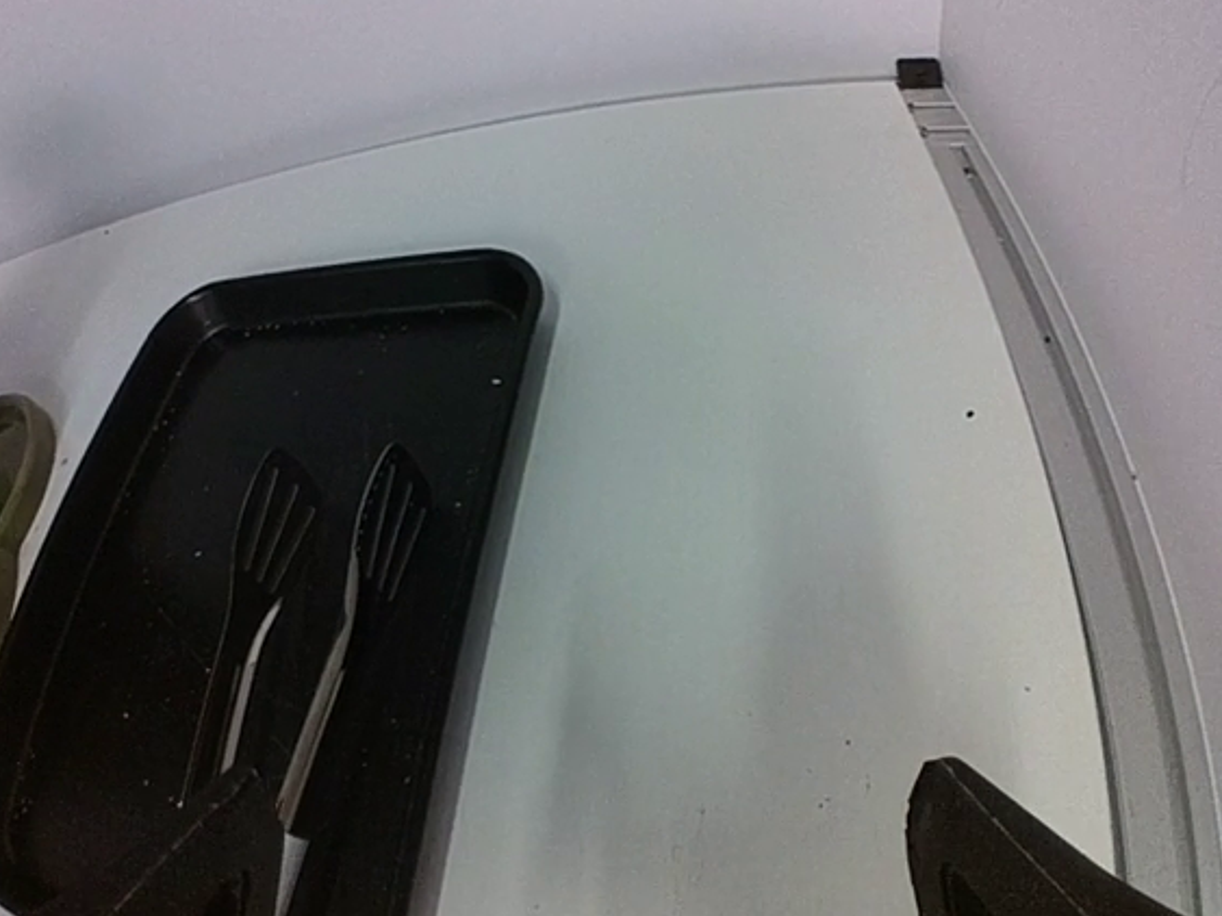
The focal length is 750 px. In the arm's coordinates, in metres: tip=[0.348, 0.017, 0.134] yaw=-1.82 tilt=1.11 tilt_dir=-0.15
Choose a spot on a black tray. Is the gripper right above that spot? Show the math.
Black tray: pixel (326, 363)
Going straight down, the gripper lands at: (680, 874)
Error right in the image ≈ -0.164 m
Error up in the image ≈ 0.237 m
Image right, in the arm's axes = (cos(yaw), sin(yaw)) = (cos(-1.82), sin(-1.82)) = (-0.247, -0.969)
Image up, in the arm's axes = (-sin(yaw), cos(yaw)) = (0.969, -0.247)
Move = error right × image right + error up × image up = -0.164 × (-0.247, -0.969) + 0.237 × (0.969, -0.247) = (0.270, 0.100) m
Target = tip + move = (0.348, 0.017) + (0.270, 0.100) = (0.618, 0.117) m
Length of the move = √(0.270² + 0.100²) = 0.288 m
Lined up (within 0.02 m)? 0.288 ≥ 0.02, so no
